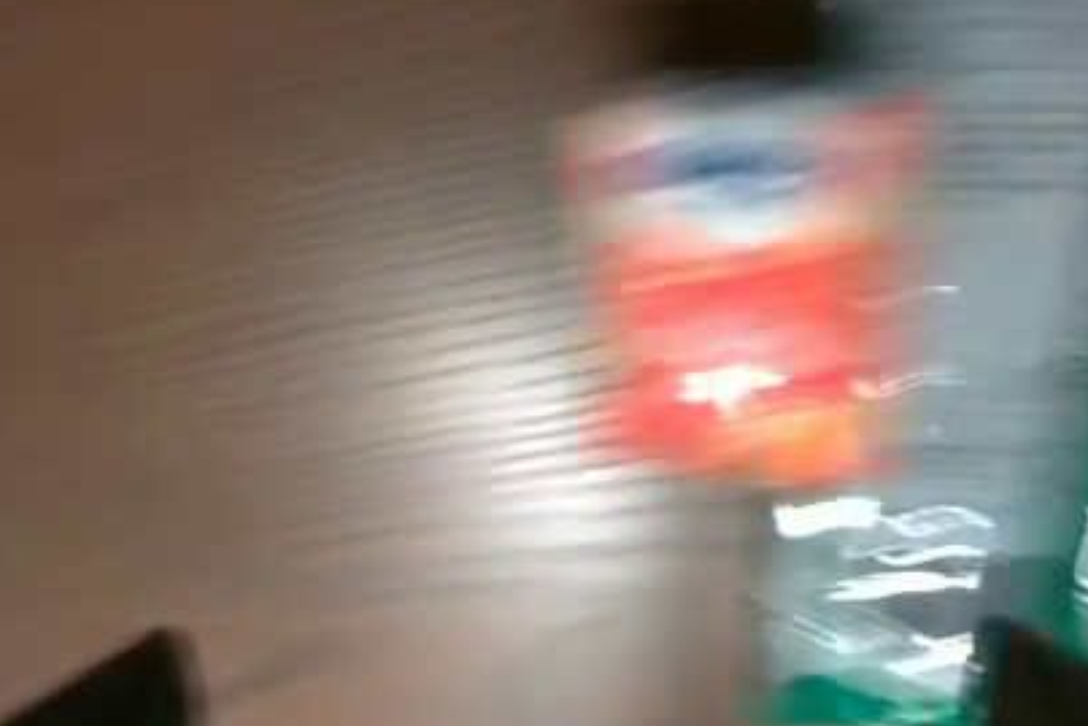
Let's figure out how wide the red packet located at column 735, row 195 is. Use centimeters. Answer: 5.2 centimeters
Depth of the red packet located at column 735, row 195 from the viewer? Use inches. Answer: 5.8 inches
